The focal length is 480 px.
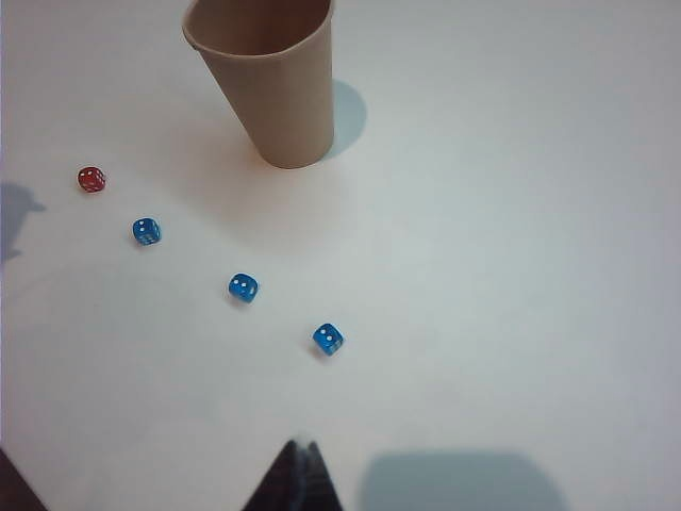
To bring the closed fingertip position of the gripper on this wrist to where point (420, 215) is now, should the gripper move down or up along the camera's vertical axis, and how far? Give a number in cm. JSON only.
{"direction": "up", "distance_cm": 6.0}

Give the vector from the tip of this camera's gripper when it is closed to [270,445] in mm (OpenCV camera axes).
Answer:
(-27, 54, 134)

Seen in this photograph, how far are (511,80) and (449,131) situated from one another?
0.061 meters

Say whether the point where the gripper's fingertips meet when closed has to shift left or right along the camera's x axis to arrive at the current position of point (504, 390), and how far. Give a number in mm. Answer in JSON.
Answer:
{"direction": "right", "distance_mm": 84}

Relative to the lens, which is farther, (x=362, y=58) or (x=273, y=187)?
(x=362, y=58)

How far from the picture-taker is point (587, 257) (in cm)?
25.9

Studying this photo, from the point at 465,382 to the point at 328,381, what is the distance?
0.220 feet

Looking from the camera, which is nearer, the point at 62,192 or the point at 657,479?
the point at 657,479

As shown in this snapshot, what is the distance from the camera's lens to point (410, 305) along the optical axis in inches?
10.11

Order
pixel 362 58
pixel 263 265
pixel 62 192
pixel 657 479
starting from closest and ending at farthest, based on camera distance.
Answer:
1. pixel 657 479
2. pixel 263 265
3. pixel 62 192
4. pixel 362 58

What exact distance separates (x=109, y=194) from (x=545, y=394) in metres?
0.283

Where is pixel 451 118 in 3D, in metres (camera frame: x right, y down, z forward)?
(0.068, -0.088, 0.316)

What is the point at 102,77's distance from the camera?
14.70 inches

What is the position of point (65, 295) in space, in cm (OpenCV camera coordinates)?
(-16.3, 2.4, 28.2)

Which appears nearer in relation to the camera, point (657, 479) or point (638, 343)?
point (657, 479)

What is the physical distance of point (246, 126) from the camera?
28.6 centimetres

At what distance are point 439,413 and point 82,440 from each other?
0.577ft

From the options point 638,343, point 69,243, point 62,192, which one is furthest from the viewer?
point 62,192

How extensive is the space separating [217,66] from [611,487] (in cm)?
26.1

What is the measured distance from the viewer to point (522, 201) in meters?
0.280

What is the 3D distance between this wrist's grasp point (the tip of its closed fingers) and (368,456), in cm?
14.1

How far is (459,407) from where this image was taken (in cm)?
23.0

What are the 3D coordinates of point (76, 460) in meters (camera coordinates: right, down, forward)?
(-0.132, 0.100, 0.236)

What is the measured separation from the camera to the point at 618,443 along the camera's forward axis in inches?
8.47

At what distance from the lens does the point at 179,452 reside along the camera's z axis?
23.3 centimetres

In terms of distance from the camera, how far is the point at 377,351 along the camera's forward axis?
0.809 feet

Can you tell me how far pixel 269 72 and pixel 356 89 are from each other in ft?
0.383
